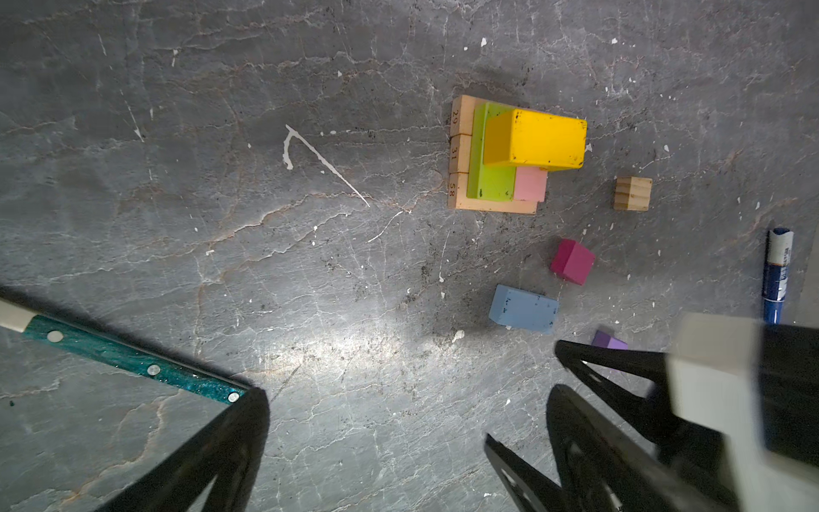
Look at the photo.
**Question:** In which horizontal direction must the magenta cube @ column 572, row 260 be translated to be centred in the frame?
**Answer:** Left.

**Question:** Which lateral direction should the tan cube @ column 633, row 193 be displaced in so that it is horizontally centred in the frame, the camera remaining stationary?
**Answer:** Left.

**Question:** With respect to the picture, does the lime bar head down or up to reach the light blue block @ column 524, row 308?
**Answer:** Down.

